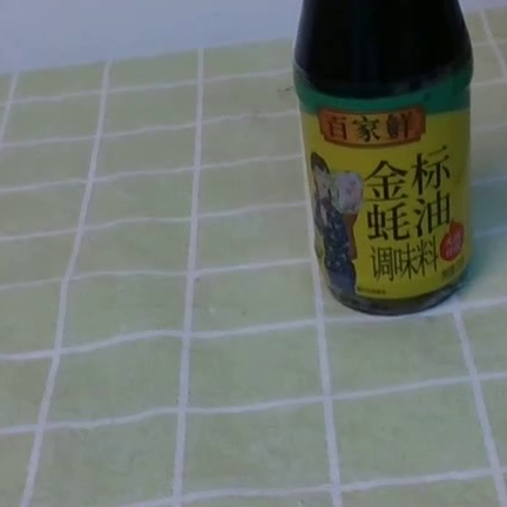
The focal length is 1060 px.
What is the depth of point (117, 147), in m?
0.484
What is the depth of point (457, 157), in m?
0.339
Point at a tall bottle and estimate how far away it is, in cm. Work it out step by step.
Pixel: (383, 34)
Edges: (304, 134), (468, 134)
Size in pixels = 468 - 304 = 164 px
True size ≈ 5.2 cm
Depth = focal length × true size / size in pixels = 1060 × 5.2 / 164 = 33.6 cm
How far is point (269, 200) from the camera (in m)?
0.437
